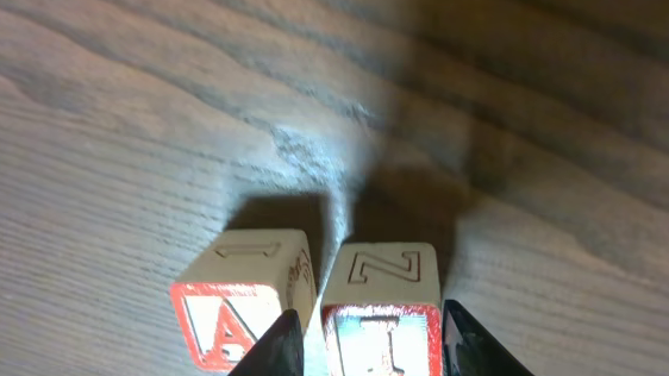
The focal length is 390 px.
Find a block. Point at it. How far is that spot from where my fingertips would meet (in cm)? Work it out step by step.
Where the fingertips would meet: pixel (360, 338), depth ≈ 9.5 cm
Block: pixel (248, 281), depth ≈ 9.7 cm
Ahead = object depth − fingertip depth = 9.7 − 9.5 = 0.2 cm
Right of the fingertips ≈ -2.8 cm
Down from the fingertips ≈ -1.4 cm
Total distance = √(ahead² + right² + down²) = √(0.2² + (-2.8)² + (-1.4)²) = 3.1 cm
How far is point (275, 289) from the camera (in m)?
0.096
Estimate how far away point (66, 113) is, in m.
0.117
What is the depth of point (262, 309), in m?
0.098
